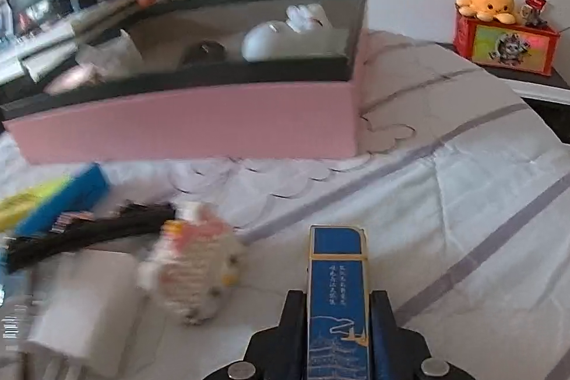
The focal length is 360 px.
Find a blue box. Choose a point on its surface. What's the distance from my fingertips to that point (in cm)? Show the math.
Where the fingertips would meet: pixel (337, 312), depth ≈ 12.9 cm
Blue box: pixel (337, 338), depth ≈ 9.4 cm
Ahead = object depth - fingertip depth = 9.4 - 12.9 = -3.5 cm
Right of the fingertips ≈ 0.0 cm
Down from the fingertips ≈ -0.2 cm
Straight-line distance = √(ahead² + right² + down²) = √((-3.5)² + 0.0² + (-0.2)²) = 3.5 cm
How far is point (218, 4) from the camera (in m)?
0.335
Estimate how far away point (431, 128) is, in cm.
20.6
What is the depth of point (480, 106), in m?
0.223
